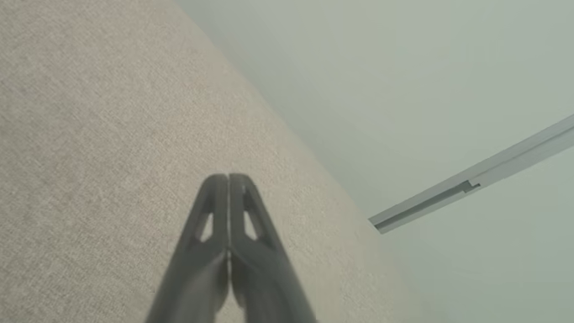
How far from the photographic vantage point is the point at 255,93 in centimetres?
46.7

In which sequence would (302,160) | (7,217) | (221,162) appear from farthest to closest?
(302,160), (221,162), (7,217)

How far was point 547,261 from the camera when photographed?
945mm

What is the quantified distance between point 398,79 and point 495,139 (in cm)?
21.7

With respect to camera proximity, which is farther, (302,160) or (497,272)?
(497,272)

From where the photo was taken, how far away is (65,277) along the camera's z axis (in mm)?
172

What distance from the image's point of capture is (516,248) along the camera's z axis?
0.943 metres

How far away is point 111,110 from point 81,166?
0.165 ft

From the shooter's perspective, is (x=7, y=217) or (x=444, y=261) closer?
(x=7, y=217)

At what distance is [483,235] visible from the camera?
3.095 feet

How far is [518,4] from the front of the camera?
662mm

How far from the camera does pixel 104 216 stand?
20.0cm

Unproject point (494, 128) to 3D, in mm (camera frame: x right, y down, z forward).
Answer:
(373, -62, 799)

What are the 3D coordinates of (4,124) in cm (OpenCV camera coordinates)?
(-13.1, -1.7, 17.6)

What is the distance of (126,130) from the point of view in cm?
24.2

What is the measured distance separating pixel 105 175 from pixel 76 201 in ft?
0.082

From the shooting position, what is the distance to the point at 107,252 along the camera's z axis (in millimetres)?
194

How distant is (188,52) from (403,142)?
0.571 m

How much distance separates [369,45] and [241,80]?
35.3 centimetres

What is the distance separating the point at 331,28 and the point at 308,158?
0.321 meters

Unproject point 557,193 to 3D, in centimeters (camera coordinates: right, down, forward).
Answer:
(50.7, 5.8, 84.8)

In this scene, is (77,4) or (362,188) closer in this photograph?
(77,4)

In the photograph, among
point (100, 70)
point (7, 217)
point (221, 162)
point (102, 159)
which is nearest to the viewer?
point (7, 217)
